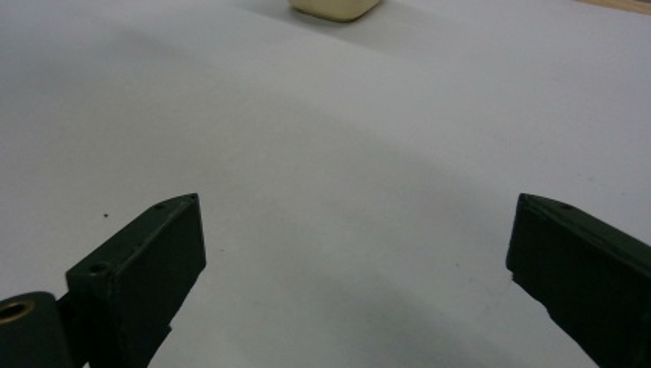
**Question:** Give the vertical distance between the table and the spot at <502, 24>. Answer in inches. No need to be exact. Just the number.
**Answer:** 0

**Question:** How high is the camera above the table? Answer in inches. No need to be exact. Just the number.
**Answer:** 5

